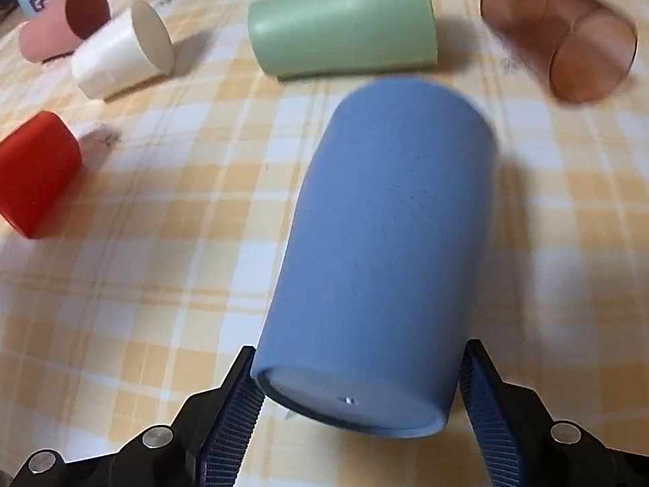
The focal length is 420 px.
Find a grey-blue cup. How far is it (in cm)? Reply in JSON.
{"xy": [363, 337], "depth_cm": 9.1}
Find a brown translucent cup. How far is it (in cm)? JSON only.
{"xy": [577, 45], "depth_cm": 18.8}
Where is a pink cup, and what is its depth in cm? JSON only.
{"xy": [75, 15], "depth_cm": 29.5}
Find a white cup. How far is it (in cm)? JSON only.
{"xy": [131, 48], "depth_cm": 22.8}
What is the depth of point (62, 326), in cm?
17.9
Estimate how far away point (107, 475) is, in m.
0.064
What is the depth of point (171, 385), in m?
0.161
